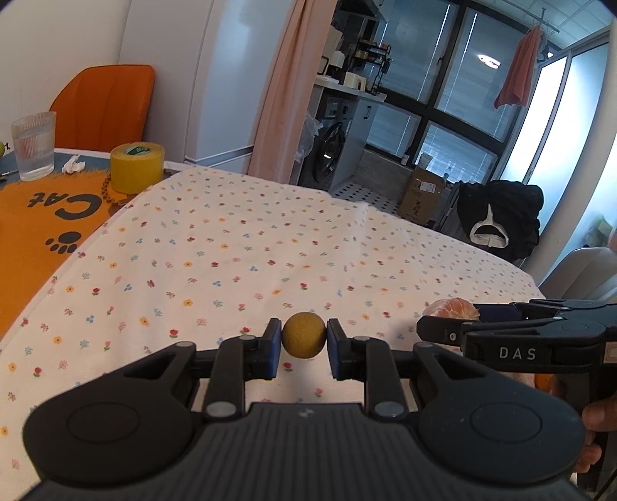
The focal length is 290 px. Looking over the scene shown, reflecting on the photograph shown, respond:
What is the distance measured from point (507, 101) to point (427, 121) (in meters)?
0.91

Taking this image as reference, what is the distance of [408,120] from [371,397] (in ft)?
9.33

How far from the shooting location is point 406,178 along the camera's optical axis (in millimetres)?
2494

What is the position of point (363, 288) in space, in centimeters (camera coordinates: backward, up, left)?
(-29.3, -3.2, -6.0)

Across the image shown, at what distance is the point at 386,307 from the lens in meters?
0.28

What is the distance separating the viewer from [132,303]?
0.585 feet

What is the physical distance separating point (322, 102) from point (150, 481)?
1.61 metres

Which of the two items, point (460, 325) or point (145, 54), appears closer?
point (460, 325)

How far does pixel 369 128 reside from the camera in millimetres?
2406

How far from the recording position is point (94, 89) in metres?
0.66

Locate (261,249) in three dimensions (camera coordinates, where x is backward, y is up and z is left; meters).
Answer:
(-0.298, 0.008, 0.046)

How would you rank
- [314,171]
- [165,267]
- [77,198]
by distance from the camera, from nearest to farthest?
[165,267] < [77,198] < [314,171]

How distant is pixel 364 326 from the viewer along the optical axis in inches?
9.79

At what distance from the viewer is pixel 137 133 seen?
69.4 cm

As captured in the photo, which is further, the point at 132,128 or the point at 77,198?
the point at 132,128

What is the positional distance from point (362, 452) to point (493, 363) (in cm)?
11.3

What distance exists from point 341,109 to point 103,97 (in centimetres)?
135.8

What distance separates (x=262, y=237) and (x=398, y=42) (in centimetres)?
287.3

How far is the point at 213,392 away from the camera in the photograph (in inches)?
2.62

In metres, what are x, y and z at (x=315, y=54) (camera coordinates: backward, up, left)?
(-0.943, 0.813, -0.038)

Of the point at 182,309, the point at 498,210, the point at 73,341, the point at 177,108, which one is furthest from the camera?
the point at 498,210

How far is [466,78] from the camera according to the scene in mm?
1928
